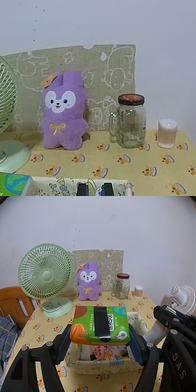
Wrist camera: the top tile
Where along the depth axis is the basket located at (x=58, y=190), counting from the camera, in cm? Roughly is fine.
Approx. 27 cm.
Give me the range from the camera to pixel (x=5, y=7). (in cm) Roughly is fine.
Approx. 53 cm.
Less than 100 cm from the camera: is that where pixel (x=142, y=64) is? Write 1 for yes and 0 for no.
1
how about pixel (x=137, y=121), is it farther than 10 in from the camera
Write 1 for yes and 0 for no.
1
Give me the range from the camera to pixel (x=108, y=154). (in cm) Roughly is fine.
Approx. 50 cm.
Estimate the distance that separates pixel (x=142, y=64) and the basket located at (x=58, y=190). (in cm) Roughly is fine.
Approx. 44 cm.
